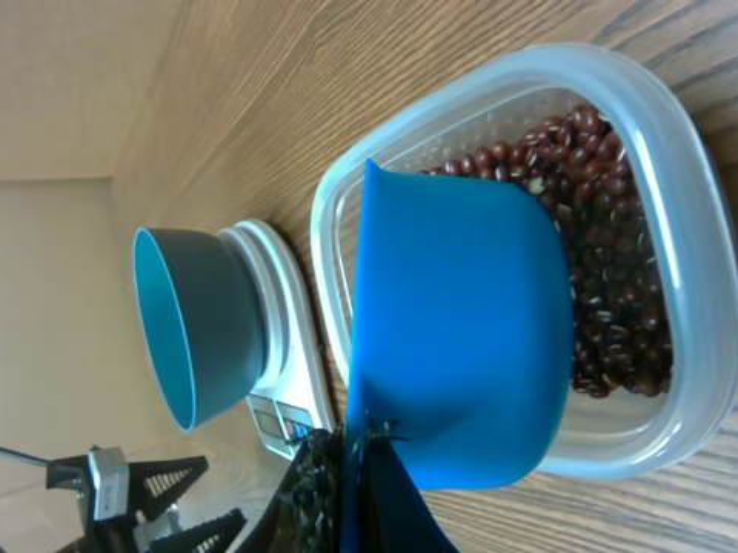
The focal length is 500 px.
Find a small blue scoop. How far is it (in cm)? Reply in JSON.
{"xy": [462, 338], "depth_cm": 10.8}
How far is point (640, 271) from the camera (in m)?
0.14
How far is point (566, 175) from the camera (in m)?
0.16
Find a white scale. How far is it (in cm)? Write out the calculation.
Position in the image: (288, 397)
Edges: (253, 220), (296, 438)
Apparent size = √((296 - 253)² + (438 - 220)²) = 222 px
True size ≈ 18.9 cm
Depth = focal length × true size / apparent size = 500 × 18.9 / 222 = 42.6 cm
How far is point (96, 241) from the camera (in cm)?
111.1
